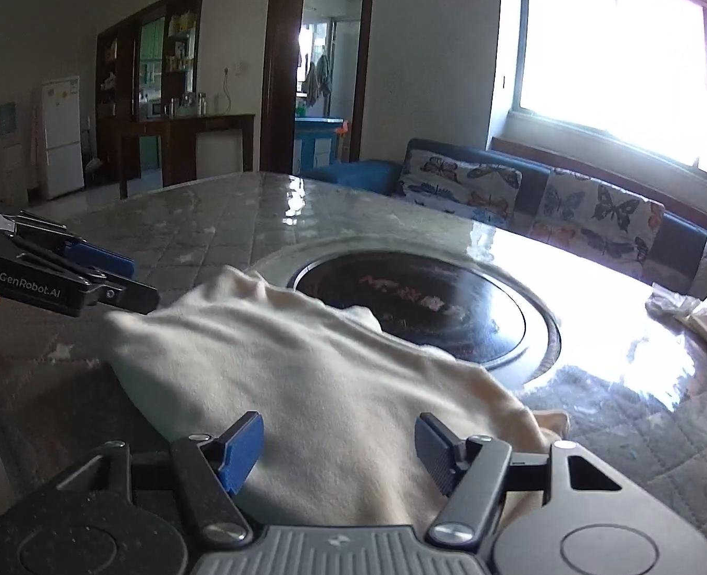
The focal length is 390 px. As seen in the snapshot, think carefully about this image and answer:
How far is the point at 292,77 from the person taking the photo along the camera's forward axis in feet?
8.70

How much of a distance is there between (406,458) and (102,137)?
523.0 centimetres

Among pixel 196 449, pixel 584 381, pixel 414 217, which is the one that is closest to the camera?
pixel 196 449

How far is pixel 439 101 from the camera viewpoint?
1.99m

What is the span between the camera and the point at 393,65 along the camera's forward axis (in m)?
2.04

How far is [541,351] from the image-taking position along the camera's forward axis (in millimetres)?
309

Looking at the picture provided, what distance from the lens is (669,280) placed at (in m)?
1.40

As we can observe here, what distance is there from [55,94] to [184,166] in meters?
2.39

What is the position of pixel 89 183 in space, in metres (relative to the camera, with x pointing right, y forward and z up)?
(-3.238, 3.867, 1.389)

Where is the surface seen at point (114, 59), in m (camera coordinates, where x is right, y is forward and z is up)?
(-2.902, 3.515, 2.953)

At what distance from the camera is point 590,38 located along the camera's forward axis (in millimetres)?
1905

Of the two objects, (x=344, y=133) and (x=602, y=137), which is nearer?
(x=602, y=137)

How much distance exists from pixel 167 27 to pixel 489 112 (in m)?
3.21

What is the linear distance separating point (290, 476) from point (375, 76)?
2.41 meters

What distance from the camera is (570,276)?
1.586ft

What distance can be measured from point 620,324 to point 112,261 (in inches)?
19.95

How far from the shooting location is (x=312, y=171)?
5.391ft

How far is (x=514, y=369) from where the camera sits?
0.28 meters

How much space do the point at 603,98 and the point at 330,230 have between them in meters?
2.63

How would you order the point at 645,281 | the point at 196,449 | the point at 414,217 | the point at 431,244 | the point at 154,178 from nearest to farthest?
1. the point at 196,449
2. the point at 431,244
3. the point at 414,217
4. the point at 645,281
5. the point at 154,178

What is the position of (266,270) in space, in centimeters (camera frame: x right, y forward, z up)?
(-9.0, 39.4, 1.8)

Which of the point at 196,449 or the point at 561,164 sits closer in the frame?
the point at 196,449

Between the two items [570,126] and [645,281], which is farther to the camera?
[570,126]
